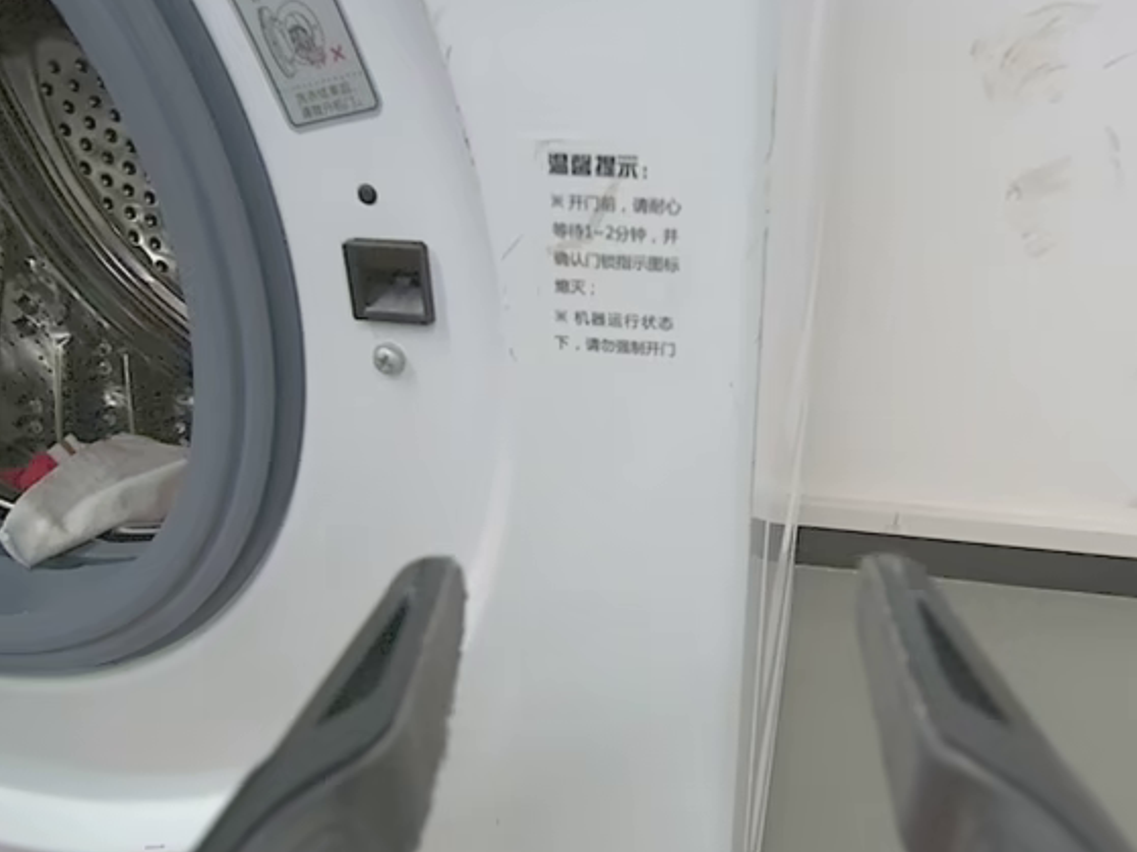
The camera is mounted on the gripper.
Question: From end to end, how long is the printed notice at 619,212 (millimeters)?
Answer: 51

Question: Can I get the width of the printed notice at 619,212 (millimeters)?
Answer: 32

Question: Tell me the distance from the camera to the printed notice at 619,212. Use millimeters.
Answer: 223

